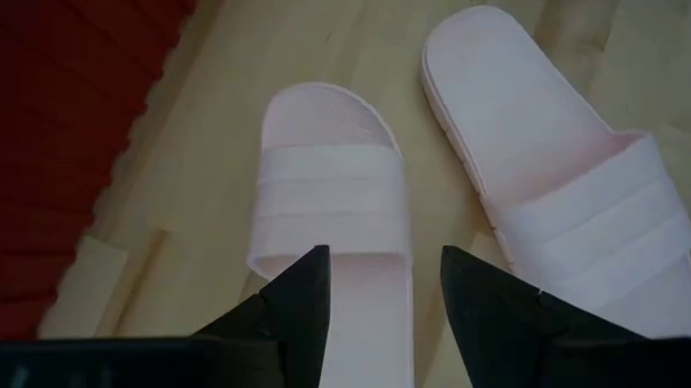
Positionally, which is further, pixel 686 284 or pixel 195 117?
pixel 195 117

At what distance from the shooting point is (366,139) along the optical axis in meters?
0.257

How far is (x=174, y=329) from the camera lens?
10.45 inches

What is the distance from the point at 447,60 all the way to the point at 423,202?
3.99 inches

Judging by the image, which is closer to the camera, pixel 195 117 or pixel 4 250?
pixel 4 250

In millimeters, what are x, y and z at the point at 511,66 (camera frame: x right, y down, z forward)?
(115, -88, 255)

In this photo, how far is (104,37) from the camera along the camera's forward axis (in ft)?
0.784

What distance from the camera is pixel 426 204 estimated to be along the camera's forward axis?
26.6cm

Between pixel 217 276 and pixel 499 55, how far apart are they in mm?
255

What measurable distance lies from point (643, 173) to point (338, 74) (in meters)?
0.211

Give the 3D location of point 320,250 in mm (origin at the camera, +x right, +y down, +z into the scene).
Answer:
(-7, 15, 101)

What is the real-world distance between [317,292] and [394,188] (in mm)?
155

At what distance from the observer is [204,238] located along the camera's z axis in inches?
10.88

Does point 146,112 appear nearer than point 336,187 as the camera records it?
No

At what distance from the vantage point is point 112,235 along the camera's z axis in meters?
0.284

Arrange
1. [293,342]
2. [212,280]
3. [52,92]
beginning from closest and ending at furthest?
[293,342] < [52,92] < [212,280]

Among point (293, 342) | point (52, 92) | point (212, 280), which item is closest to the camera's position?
point (293, 342)

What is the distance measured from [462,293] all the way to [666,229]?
0.201 meters

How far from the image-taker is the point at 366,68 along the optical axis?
0.952 ft

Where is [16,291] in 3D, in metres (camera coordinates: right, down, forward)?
(-0.213, 0.063, 0.241)

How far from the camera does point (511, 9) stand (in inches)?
11.39

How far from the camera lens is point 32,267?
0.246m

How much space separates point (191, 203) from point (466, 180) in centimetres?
20.5
